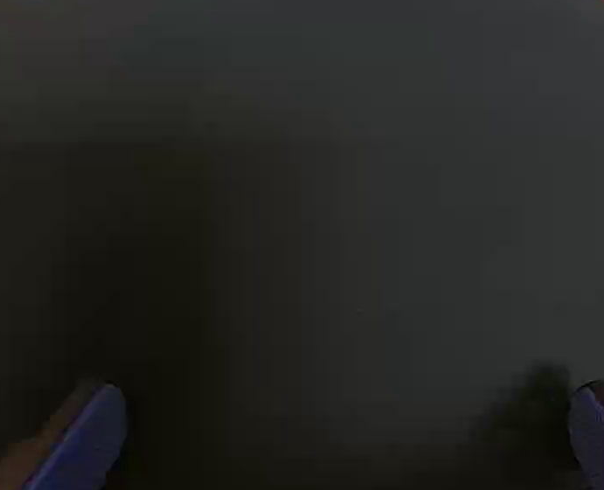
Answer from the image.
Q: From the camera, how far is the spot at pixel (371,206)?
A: 11.7 centimetres
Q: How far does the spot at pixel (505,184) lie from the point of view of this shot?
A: 12.0 centimetres
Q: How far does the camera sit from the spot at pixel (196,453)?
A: 10.2 centimetres
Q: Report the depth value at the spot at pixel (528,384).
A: 10.8 centimetres
